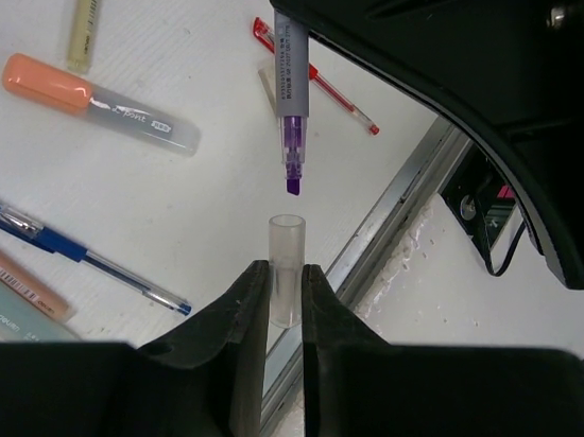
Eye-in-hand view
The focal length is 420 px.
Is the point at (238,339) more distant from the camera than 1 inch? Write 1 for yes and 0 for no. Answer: 1
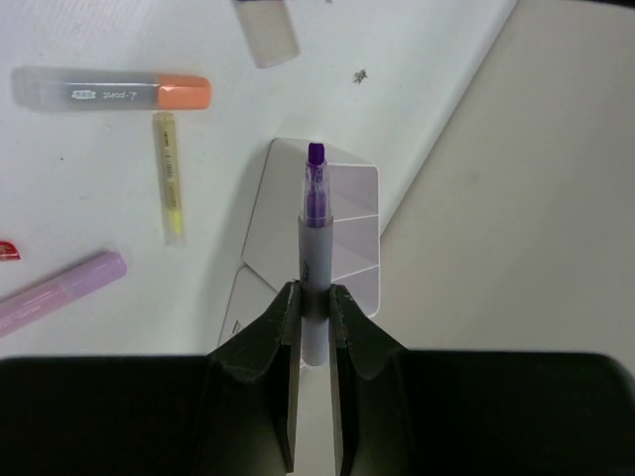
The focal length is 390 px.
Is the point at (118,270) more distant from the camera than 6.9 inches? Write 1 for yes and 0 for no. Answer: 1
